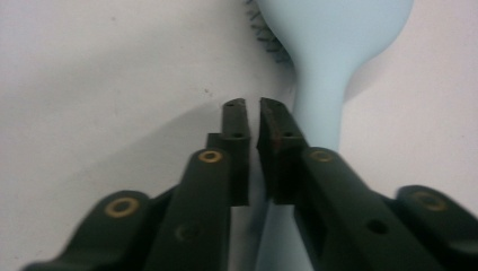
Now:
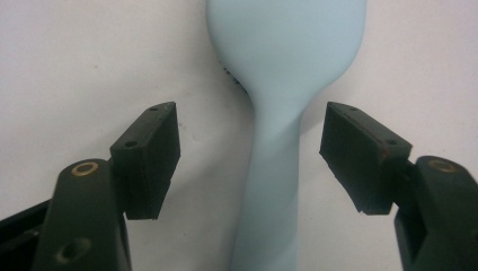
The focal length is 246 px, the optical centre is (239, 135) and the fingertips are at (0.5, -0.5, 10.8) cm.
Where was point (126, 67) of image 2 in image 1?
[149, 22]
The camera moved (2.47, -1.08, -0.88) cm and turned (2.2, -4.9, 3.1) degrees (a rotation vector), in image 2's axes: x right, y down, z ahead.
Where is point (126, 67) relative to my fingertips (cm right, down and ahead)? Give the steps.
Same point in image 1: (149, 22)
Lens distortion: small
With the camera's turn undone = (149, 22) rotated by (-2.2, 4.9, -3.1) degrees = (168, 40)
Shift in x = 168 - 126 = 42 px
Pixels from centre = 168 - 239 = -71 px
Depth = (focal length * move right - pixels from centre * move ahead) / shift = (246 * 2.47 - (-71) * (-0.88)) / 42 = (607.62 - 62.48) / 42 = 545.14 / 42 = 13.0 cm
Right of the camera = (x - centre x) * depth / focal length = (126 - 239) * 13.0 / 246 = -6.0 cm
Down from the camera = (y - centre y) * depth / focal length = (67 - 135) * 13.0 / 246 = -3.6 cm
Offset = (right, down, depth) - fingertips = (-6.0, -3.6, 13.0) - (0.5, -0.5, 10.8) = (-6.5, -3.1, 2.2) cm
If I closed now, would that point be between the fingertips? no
